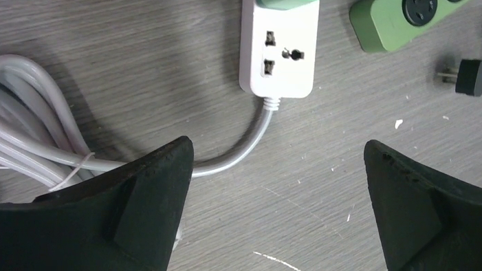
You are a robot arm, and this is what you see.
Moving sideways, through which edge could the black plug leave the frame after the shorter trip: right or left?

right

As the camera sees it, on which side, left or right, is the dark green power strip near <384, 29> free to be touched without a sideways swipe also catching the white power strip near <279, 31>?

right

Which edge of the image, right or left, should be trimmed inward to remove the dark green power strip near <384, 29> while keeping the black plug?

left

